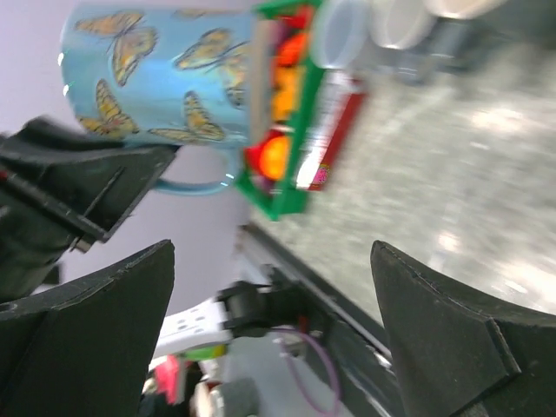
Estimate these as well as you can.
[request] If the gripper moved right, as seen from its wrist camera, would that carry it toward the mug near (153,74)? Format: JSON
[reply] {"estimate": "no"}
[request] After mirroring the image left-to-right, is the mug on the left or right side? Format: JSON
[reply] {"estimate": "right"}
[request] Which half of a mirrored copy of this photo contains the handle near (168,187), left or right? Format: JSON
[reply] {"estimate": "right"}
